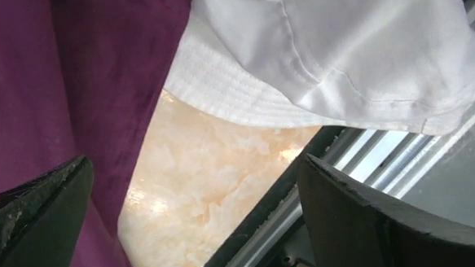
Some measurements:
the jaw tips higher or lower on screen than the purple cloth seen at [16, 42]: Lower.
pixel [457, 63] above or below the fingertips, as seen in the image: Above.
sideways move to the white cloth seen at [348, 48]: 6.4 centimeters to the right.
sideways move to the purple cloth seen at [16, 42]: 10.3 centimeters to the left.
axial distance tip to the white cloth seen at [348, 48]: 3.4 centimeters.
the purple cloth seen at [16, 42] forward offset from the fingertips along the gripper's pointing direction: 8.0 centimeters.
